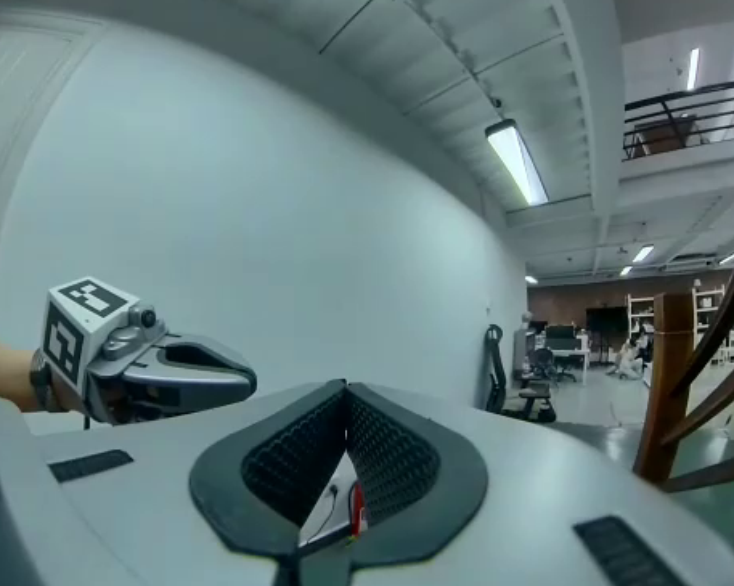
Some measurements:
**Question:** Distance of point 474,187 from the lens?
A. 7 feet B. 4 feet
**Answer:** A. 7 feet

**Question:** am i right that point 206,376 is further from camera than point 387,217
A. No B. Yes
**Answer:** A. No

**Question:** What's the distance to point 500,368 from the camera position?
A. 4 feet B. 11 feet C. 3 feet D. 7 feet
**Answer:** D. 7 feet

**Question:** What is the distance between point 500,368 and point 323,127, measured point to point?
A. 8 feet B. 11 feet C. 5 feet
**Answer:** A. 8 feet

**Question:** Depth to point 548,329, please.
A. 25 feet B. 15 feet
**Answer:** B. 15 feet

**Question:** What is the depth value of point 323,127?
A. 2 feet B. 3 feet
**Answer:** B. 3 feet

